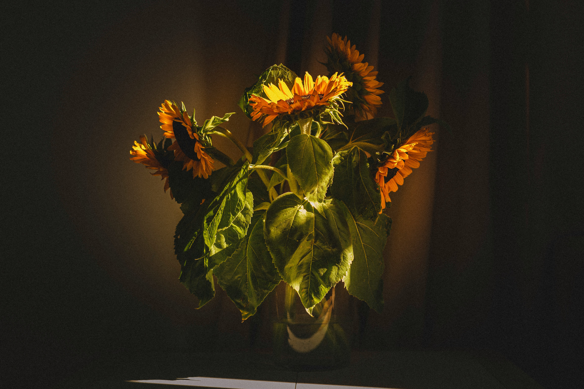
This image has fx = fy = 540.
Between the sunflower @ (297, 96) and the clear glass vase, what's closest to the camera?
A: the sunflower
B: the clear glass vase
A: the sunflower

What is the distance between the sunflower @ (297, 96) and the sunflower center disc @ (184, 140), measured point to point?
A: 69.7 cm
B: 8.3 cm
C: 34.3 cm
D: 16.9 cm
D: 16.9 cm

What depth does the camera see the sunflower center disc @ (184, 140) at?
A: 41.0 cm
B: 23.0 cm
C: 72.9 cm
C: 72.9 cm

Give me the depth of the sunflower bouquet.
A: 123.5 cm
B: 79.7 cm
B: 79.7 cm

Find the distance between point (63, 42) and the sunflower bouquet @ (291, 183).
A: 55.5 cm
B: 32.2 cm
A: 55.5 cm

